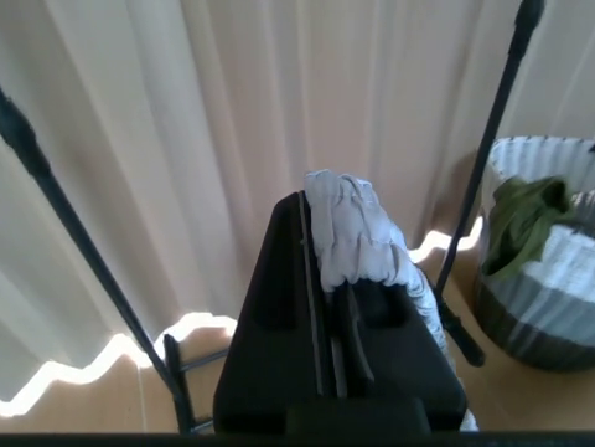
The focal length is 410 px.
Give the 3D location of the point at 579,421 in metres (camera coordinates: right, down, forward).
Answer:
(0.645, 0.454, 0.940)

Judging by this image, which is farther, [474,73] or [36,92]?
[474,73]

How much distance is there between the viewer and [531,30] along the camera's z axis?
2.032ft

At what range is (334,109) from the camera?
0.817 m

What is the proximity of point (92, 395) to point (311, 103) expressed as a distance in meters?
0.920

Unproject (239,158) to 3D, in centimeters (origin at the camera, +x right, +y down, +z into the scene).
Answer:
(-12.3, -13.7, 84.3)

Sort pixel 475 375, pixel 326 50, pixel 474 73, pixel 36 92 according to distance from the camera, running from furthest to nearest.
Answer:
pixel 475 375, pixel 474 73, pixel 326 50, pixel 36 92

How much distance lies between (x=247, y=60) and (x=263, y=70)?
3.2cm

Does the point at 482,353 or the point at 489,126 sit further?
the point at 482,353

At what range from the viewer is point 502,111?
0.725m

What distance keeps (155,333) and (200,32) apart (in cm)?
78.5

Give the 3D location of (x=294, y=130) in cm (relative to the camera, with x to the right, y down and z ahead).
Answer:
(-0.9, -18.6, 81.3)

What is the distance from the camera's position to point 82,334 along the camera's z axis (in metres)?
0.990

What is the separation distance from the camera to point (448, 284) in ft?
3.925

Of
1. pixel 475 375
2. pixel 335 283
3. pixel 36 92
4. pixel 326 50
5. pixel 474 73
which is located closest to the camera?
pixel 335 283

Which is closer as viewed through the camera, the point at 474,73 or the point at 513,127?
the point at 474,73

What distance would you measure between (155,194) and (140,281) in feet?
0.796

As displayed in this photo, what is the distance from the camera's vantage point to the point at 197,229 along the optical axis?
0.852m

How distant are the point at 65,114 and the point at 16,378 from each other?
0.765 m

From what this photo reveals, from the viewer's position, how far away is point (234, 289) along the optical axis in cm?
99.8

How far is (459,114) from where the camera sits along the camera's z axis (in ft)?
3.101

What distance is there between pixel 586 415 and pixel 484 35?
0.880 metres

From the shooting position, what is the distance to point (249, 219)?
0.946 metres
